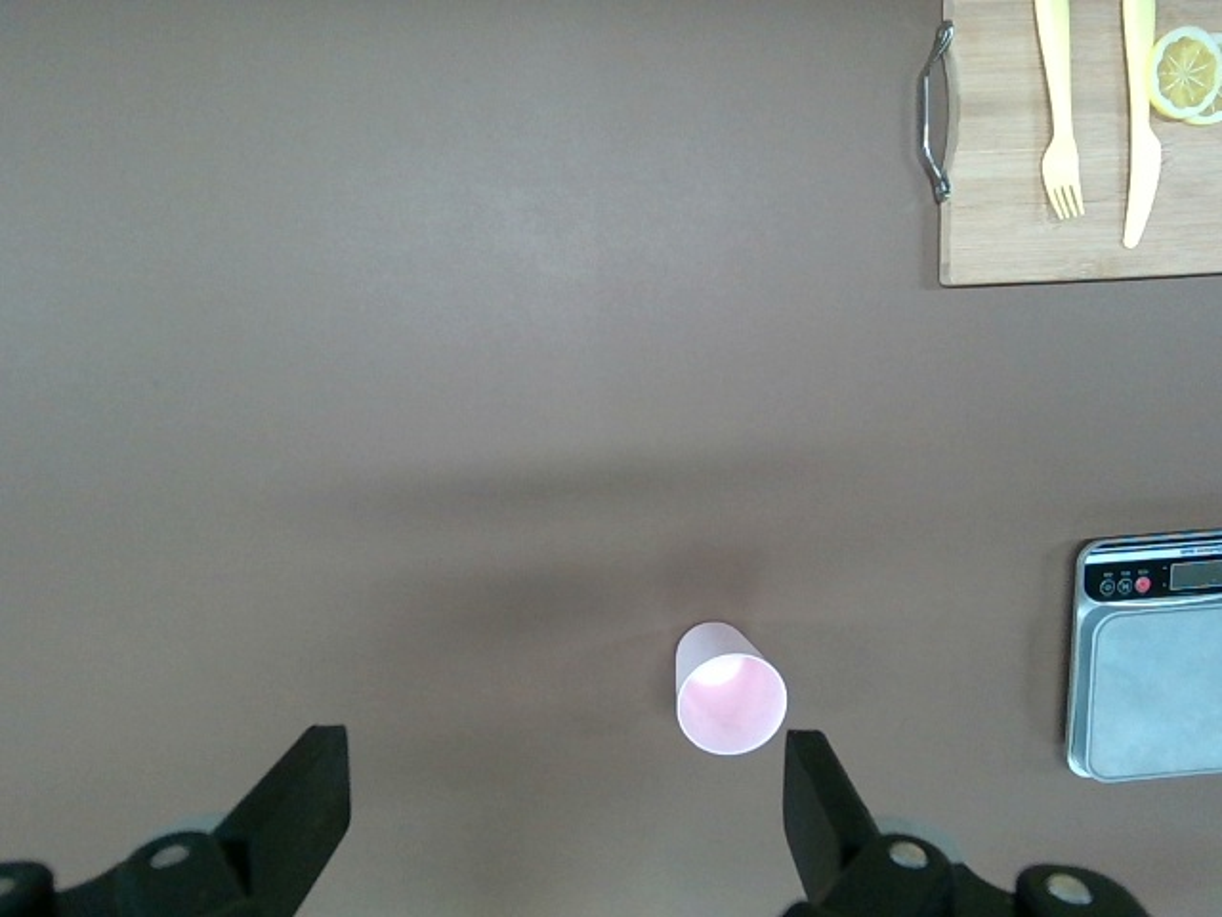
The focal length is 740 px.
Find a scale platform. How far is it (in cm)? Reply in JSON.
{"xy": [1142, 721], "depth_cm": 58.3}
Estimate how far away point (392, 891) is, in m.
0.605
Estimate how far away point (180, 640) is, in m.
0.555
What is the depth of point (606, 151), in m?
0.510
